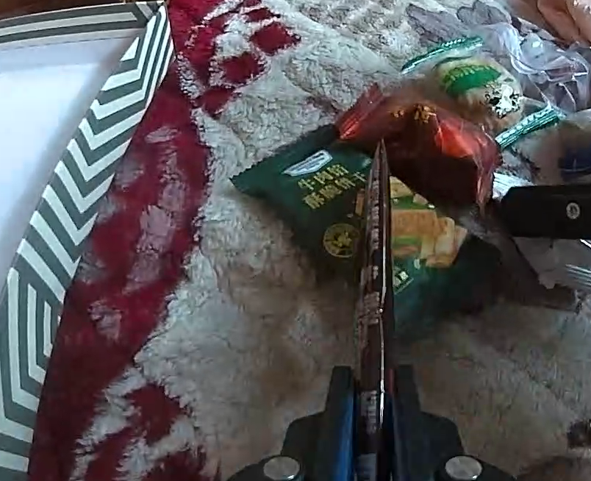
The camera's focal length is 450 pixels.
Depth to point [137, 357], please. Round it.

around 16 cm

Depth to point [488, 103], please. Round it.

around 20 cm

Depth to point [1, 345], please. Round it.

around 11 cm

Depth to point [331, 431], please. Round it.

around 9 cm

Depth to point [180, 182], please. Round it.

around 20 cm

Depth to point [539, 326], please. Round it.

around 16 cm

